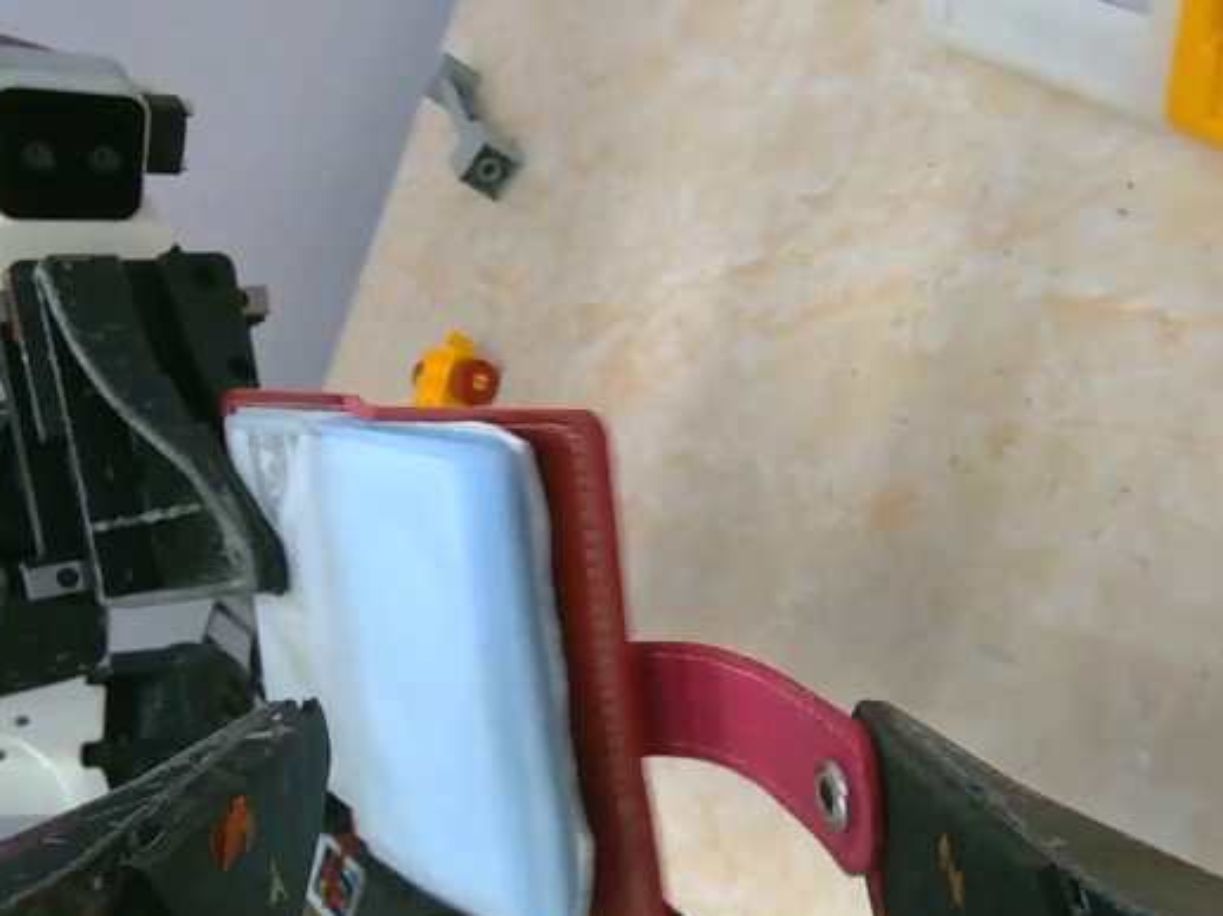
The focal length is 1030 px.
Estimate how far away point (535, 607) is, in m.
0.165
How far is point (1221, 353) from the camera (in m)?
0.305
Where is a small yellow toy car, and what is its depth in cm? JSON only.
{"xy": [455, 379], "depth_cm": 60.2}
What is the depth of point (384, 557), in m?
0.196
